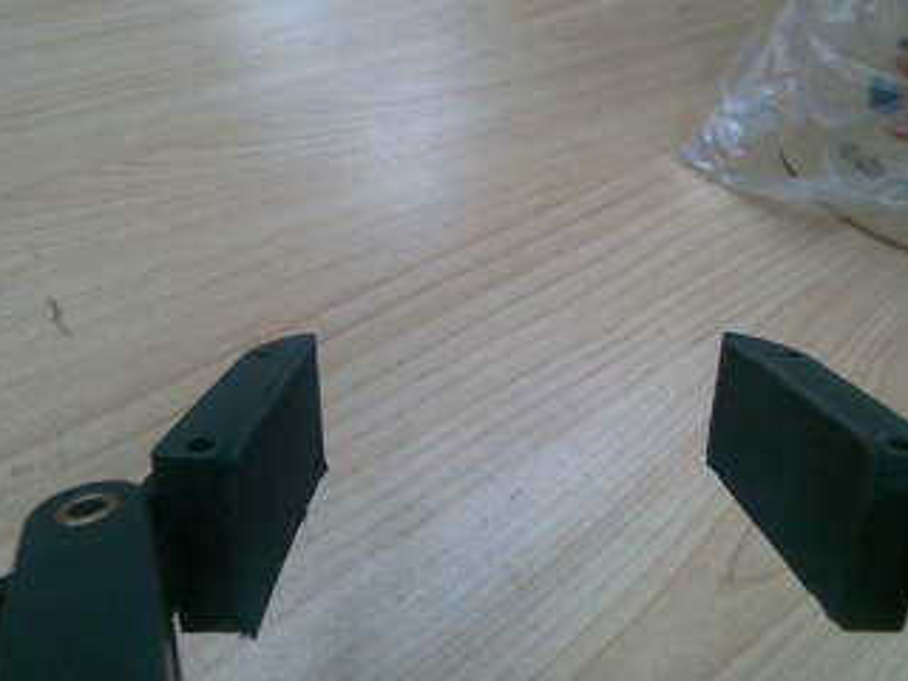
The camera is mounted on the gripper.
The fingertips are 61 mm off the work surface.
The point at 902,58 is 62 mm above the work surface.
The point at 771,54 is 37 mm above the work surface.
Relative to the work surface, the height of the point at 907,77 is 57 mm.
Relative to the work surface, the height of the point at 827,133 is 29 mm.
